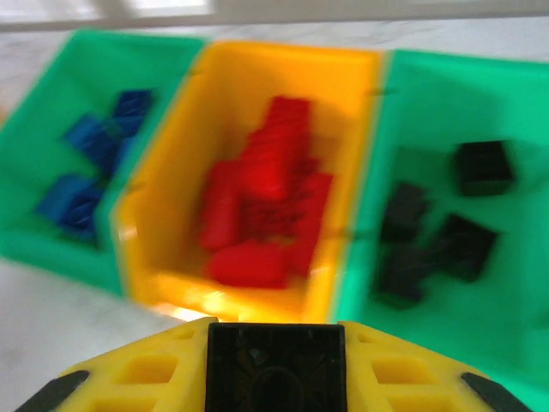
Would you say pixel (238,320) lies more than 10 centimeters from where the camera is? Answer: yes
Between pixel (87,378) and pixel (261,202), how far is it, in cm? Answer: They're about 17.1 centimeters apart.
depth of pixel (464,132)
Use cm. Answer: Somewhere near 22.5 centimeters.
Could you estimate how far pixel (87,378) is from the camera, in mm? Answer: Approximately 61 millimeters.
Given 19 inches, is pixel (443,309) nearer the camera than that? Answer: yes
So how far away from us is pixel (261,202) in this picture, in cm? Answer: That's 22.6 centimeters.
